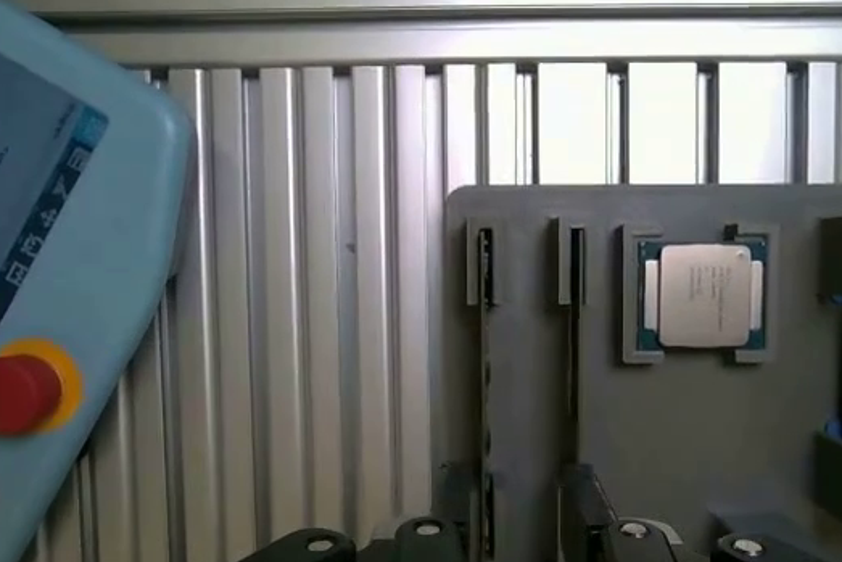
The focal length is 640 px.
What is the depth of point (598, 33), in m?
0.28
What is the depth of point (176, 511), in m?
0.29
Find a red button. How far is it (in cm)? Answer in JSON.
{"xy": [8, 393], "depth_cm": 22.5}
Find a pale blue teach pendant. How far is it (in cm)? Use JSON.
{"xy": [70, 152], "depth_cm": 24.1}
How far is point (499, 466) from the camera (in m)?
0.28
